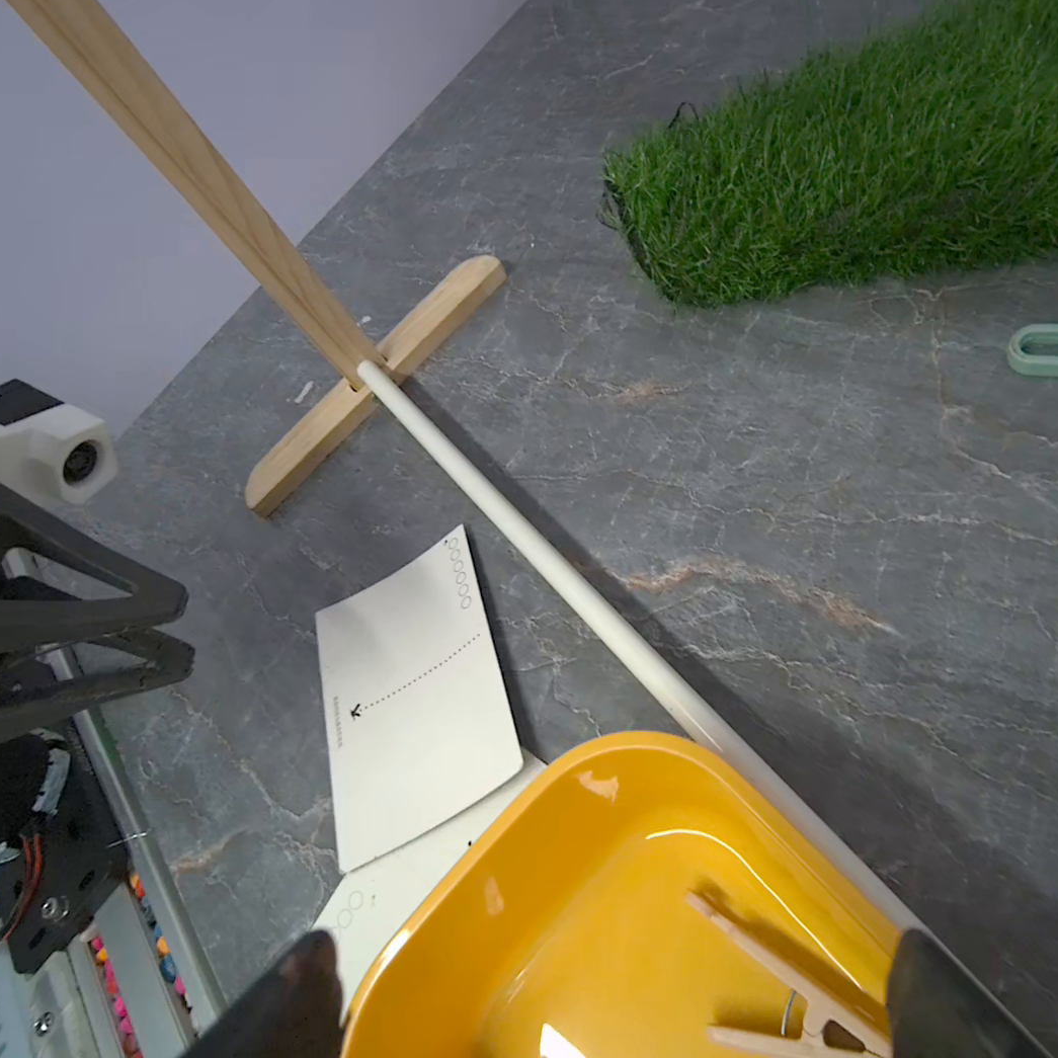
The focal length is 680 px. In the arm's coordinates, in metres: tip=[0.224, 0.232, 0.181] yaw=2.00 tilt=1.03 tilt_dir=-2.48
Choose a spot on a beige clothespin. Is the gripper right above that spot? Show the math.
Beige clothespin: at (807, 1049)
Where the gripper would land: (784, 998)
Error right in the picture ≈ 0.006 m
Error up in the picture ≈ -0.013 m
Picture right, in the arm's axes = (cos(yaw), sin(yaw)) = (cos(2.00), sin(2.00)) = (-0.416, 0.909)
Picture up, in the arm's axes = (-sin(yaw), cos(yaw)) = (-0.909, -0.416)
Move = error right × picture right + error up × picture up = 0.006 × (-0.416, 0.909) + (-0.013) × (-0.909, -0.416) = (0.009, 0.011) m
Goal = tip + move = (0.224, 0.232) + (0.009, 0.011) = (0.233, 0.243) m
Length of the move = √(0.009² + 0.011²) = 0.014 m
Lined up (within 0.02 m)? 0.014 < 0.02, so yes
